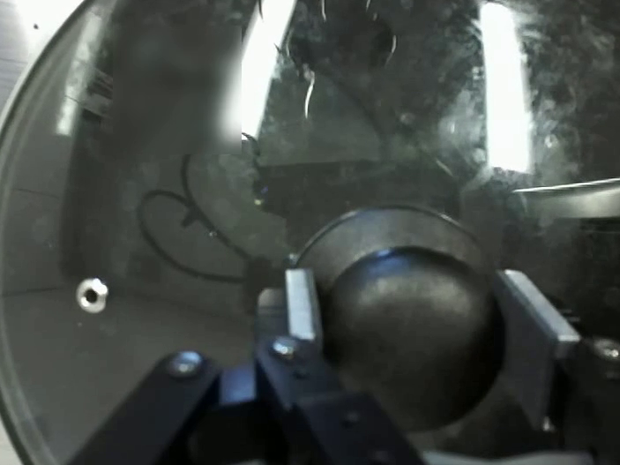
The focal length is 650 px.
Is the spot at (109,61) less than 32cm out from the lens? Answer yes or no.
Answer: yes
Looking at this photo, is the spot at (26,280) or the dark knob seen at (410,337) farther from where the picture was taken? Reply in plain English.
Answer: Between the spot at (26,280) and the dark knob seen at (410,337), the one lying at greater depth is the spot at (26,280).
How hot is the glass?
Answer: I can't tell its temperature from the photo.
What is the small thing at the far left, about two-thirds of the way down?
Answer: It is a small, shiny metal ring with a hole in the middle.
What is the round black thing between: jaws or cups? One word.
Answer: Jaws
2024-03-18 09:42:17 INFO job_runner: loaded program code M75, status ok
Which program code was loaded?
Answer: M75
